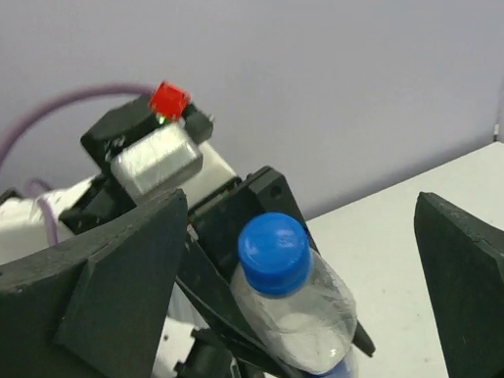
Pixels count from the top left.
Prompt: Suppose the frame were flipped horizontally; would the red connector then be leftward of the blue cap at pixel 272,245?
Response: no

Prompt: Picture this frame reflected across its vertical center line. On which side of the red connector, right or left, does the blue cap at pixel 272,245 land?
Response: left

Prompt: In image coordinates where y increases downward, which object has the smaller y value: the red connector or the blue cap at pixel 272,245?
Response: the red connector

